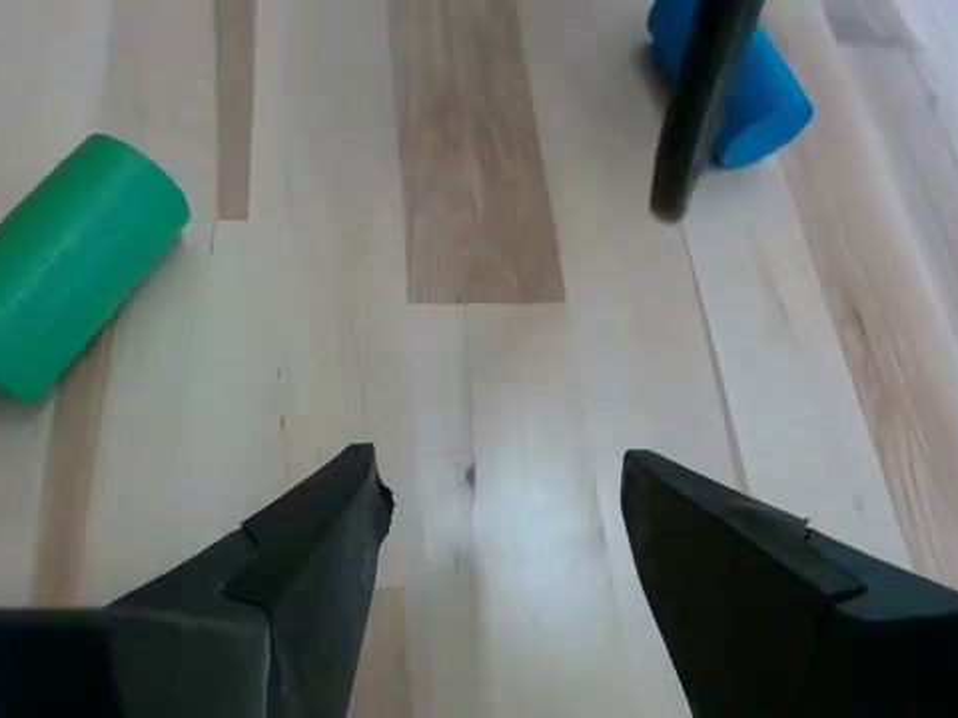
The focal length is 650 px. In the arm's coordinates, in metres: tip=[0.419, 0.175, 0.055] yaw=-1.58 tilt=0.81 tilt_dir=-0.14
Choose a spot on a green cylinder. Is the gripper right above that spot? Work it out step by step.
Green cylinder: pixel (22, 302)
Spot straight below the gripper: (458, 535)
Gap right in the image ~ -0.097 m
Gap up in the image ~ 0.041 m
Image right, in the arm's axes = (cos(yaw), sin(yaw)) = (cos(-1.58), sin(-1.58)) = (-0.009, -1.000)
Image up, in the arm's axes = (-sin(yaw), cos(yaw)) = (1.000, -0.009)
Move = gap right * image right + gap up * image up = -0.097 * (-0.009, -1.000) + 0.041 * (1.000, -0.009) = (0.042, 0.097) m
Target = tip + move = (0.419, 0.175) + (0.042, 0.097) = (0.461, 0.272) m
Distance to move = sqrt(0.042**2 + 0.097**2) = 0.106 m
Lined up (within 0.02 m)? 0.106 >= 0.02, so no
